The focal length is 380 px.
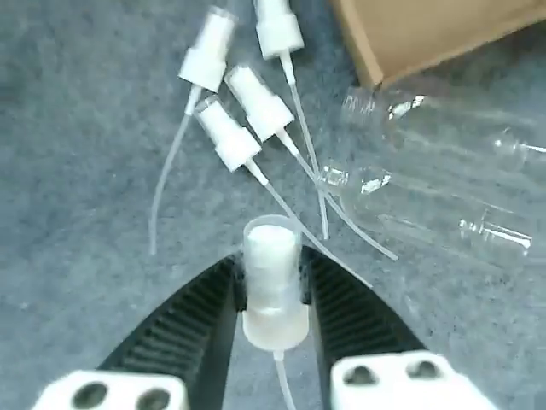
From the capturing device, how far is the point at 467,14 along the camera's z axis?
0.641 ft

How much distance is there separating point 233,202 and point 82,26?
5.15 inches

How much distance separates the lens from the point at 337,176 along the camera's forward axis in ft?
0.740

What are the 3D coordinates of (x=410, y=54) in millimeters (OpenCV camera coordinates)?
(73, -78, 203)

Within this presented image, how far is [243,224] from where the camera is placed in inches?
9.46

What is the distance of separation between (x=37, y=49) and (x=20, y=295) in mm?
166

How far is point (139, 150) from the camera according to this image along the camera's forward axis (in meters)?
0.235

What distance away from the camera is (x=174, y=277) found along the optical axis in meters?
0.255

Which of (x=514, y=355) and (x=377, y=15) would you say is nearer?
(x=377, y=15)

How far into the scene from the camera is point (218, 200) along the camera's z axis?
0.781 ft

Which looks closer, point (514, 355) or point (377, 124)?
point (377, 124)

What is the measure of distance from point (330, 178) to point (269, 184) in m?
0.037

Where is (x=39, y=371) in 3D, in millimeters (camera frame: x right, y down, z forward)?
(-174, 126, 289)

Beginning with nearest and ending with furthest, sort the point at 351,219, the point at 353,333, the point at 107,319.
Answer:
the point at 353,333
the point at 351,219
the point at 107,319

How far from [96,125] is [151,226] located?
0.070m

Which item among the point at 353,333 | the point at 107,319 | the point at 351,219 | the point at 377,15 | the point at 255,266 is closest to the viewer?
the point at 353,333

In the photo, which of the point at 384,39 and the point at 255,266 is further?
the point at 384,39

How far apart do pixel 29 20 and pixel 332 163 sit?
0.193 metres

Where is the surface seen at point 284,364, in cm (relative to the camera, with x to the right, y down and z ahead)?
(0.9, 10.9, 26.3)

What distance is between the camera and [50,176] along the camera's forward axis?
24.5 centimetres

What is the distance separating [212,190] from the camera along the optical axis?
0.777 ft

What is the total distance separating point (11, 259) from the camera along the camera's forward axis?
0.265 meters

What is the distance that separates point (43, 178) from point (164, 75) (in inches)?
4.10
